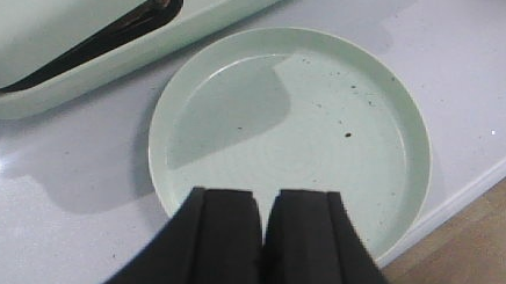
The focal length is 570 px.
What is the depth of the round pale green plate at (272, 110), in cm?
37.6
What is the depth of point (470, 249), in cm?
118.5
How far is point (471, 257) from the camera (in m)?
1.175
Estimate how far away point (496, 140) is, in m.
0.406
